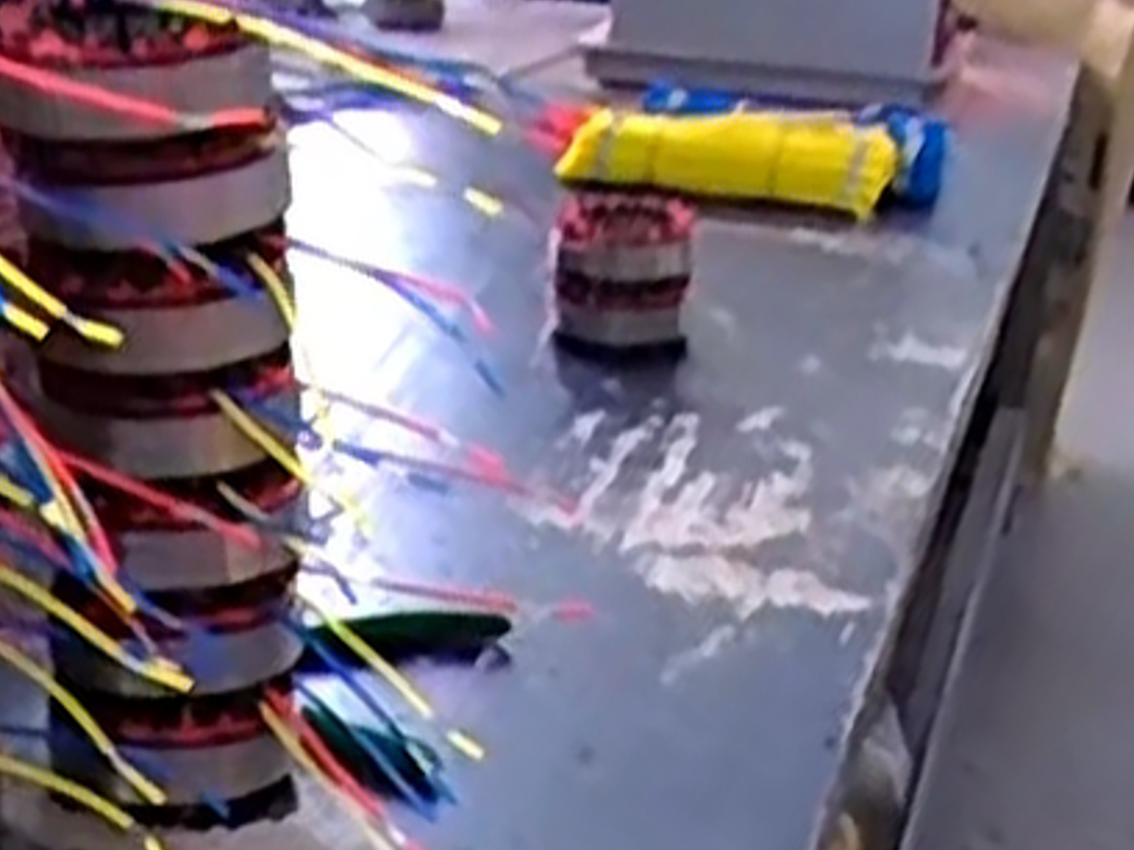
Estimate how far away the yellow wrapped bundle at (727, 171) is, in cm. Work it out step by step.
Endpoints: (572, 134), (898, 174)
Real size ≈ 25.6 cm
Size in the image = √((898 - 572)² + (174 - 134)²) = 328 px
Focal length ≈ 2060 px
Depth = focal length · real size / size in the image = 2060 · 25.6 / 328 = 160.8 cm
